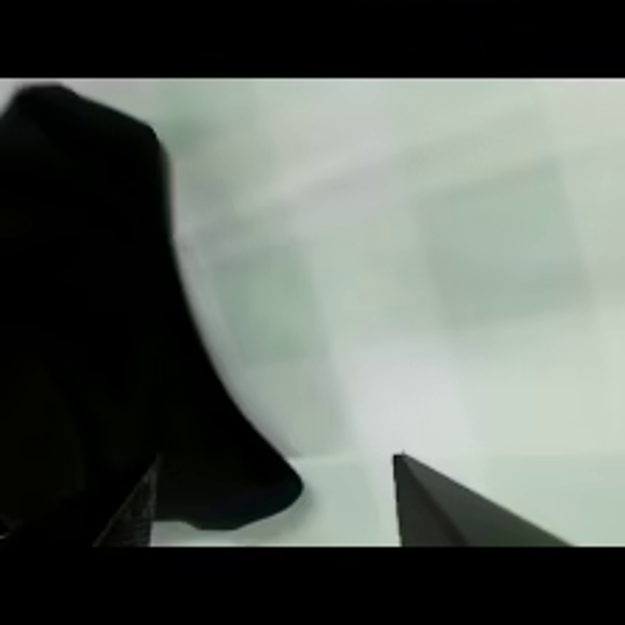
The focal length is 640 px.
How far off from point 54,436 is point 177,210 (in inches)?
4.72

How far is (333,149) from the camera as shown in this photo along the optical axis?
0.202 meters

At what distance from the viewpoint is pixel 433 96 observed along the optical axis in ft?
0.595

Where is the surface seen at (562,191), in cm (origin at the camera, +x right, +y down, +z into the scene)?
(7.7, -4.1, 17.0)

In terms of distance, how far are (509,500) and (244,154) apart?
5.63 inches

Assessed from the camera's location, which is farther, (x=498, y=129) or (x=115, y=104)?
(x=115, y=104)

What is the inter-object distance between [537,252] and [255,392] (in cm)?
11.3

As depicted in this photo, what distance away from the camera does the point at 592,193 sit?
16.6 centimetres

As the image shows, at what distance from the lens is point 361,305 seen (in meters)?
0.211

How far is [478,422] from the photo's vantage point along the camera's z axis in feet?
0.653

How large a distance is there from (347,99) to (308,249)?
0.160 ft

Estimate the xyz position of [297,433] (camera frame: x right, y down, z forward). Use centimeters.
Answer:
(1.0, 3.2, 24.0)

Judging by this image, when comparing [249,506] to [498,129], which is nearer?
[498,129]

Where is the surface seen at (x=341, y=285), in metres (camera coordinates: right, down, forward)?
(0.023, -0.020, 0.213)

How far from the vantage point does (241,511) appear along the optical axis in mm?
258

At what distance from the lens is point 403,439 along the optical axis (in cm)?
21.5

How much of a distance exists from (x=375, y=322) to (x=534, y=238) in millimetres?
55

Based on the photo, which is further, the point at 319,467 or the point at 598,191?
the point at 319,467

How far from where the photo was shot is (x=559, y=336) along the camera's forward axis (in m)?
0.179

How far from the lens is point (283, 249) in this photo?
0.221m

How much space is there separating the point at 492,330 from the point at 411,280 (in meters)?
0.029
